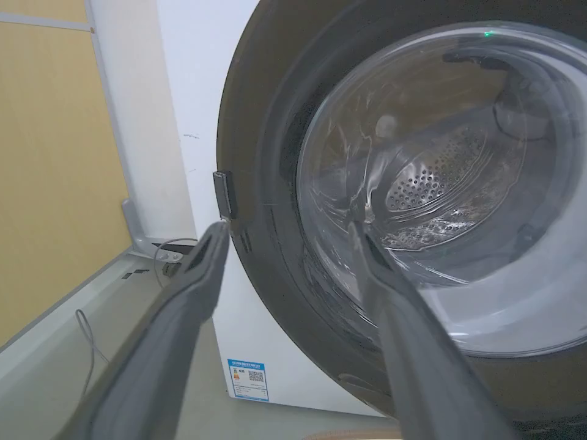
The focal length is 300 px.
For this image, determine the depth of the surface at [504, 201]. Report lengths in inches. 14.7 inches
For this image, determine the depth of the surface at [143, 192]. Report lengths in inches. 41.0 inches
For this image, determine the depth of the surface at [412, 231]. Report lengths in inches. 16.3 inches
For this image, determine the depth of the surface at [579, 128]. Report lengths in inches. 12.1 inches
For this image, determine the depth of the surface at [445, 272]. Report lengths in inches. 16.2 inches
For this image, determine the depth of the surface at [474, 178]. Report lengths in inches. 14.6 inches
